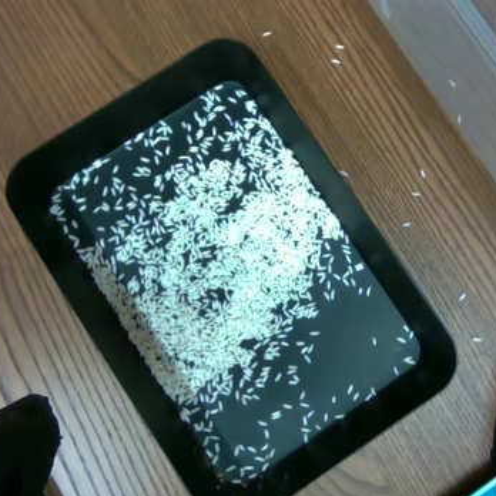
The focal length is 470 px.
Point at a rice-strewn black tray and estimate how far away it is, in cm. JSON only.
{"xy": [352, 384], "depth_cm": 32.1}
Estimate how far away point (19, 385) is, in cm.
32.0
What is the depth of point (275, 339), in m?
0.323
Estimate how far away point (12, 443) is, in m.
0.080
